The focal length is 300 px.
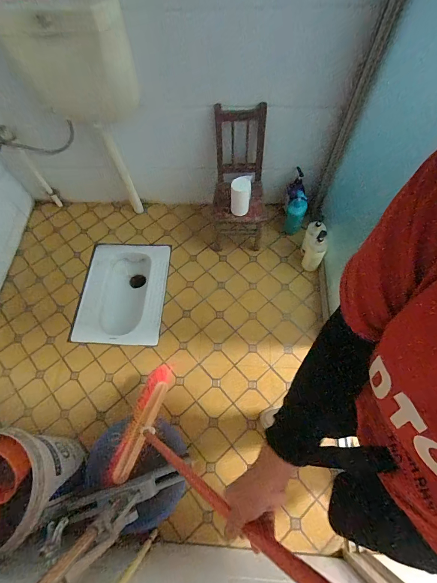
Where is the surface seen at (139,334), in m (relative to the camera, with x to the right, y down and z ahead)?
(-0.361, 0.196, 1.373)

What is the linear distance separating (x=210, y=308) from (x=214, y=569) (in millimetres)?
917

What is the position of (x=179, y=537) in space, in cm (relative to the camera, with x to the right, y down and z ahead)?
(-13.3, 83.3, 101.5)

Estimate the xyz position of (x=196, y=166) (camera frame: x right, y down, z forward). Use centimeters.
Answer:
(-11.0, -63.3, 151.8)

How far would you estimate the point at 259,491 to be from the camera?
109.8cm

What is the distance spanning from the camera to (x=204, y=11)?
2.885 feet

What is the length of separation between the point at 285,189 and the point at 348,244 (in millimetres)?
455

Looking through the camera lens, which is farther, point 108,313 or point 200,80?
point 108,313

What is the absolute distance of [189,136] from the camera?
137.4 centimetres

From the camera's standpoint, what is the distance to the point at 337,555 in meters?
0.975

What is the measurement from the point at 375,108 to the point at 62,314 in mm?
1560

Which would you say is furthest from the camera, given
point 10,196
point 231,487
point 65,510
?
point 10,196

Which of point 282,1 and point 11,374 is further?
point 11,374

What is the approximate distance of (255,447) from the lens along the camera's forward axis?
1140mm

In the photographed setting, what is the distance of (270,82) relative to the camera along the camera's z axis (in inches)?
42.98

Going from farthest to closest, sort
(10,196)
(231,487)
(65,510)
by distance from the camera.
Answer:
(10,196), (231,487), (65,510)

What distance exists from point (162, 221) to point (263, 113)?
757mm

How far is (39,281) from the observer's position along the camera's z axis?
1.493 meters

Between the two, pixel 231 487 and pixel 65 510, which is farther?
pixel 231 487

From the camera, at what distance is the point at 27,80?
1084 mm

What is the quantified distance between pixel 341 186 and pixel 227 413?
1.045m

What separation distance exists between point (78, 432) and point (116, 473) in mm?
363

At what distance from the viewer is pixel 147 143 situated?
4.503 feet
